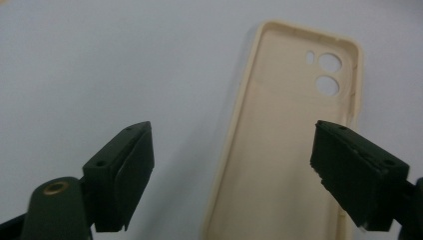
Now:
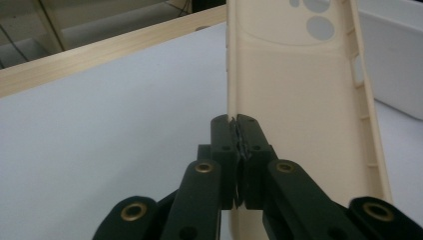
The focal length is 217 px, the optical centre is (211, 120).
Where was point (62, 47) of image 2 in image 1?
out of view
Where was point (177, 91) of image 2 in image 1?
[164, 25]
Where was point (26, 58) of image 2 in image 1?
out of view
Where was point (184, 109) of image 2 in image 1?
[180, 56]
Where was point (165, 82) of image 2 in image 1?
[142, 10]
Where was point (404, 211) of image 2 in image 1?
out of view
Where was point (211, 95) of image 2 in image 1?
[218, 25]
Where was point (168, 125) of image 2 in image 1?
[162, 87]
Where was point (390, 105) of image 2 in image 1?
out of view
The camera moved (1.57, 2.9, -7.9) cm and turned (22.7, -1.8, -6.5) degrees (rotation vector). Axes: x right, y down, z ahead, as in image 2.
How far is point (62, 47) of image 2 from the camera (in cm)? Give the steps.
In image 1: out of view, so can't triangulate
Estimated depth ≈ 124.2 cm
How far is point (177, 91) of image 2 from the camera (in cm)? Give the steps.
In image 1: (164, 25)
Lens distortion: small
With the camera's turn undone = (164, 25) rotated by (-22.7, 1.8, 6.5) degrees = (180, 113)
Parallax in y = 113 − 91 = 22 px
Pixels from centre = 113 − 120 = -7 px
Depth = (focal length × move down − pixels from centre × move ahead) / parallax = (217 × 2.9 − (-7) × (-7.9)) / 22 = (629.3 − 55.3) / 22 = 574 / 22 = 26.1 cm
